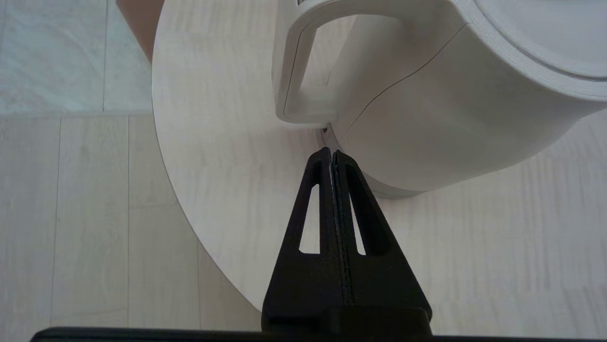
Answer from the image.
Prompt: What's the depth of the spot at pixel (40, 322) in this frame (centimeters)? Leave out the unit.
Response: 88

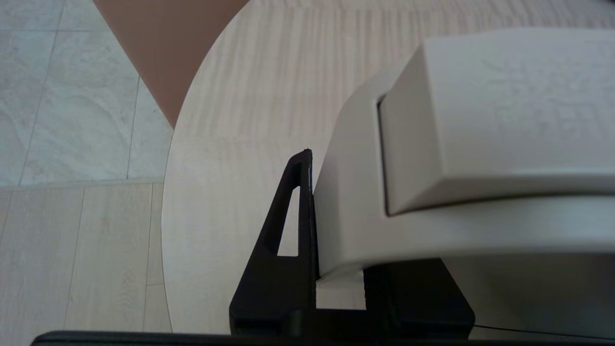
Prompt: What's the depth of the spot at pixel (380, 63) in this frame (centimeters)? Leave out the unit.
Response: 27

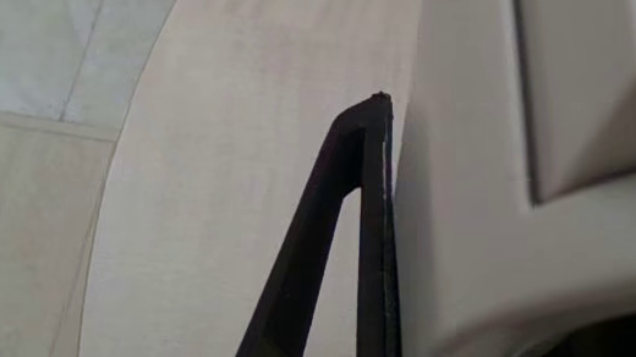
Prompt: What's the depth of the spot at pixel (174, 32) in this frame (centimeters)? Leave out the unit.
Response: 26

